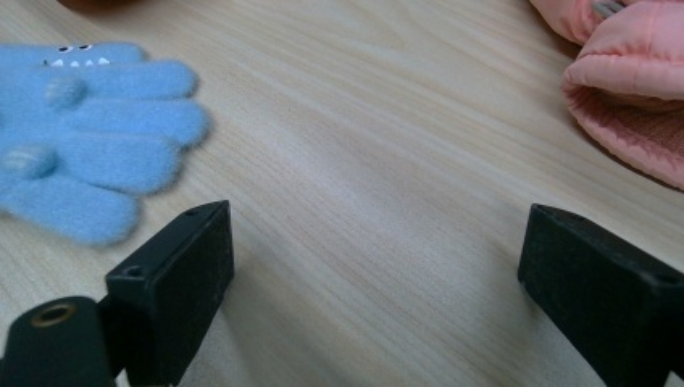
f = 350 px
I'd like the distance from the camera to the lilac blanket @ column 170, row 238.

This photo doesn't show any lilac blanket.

At which pixel can you see the pink mitten, and how far away, in centimetres?

column 629, row 89, 9.8cm

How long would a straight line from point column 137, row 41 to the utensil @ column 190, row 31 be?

This photo doesn't show any utensil.

how far away is point column 394, row 20 from the camera in this shot

That's 15.8cm.

Please compute the straight-line distance between point column 120, row 255 and point column 255, row 305.

About 4.5cm apart.

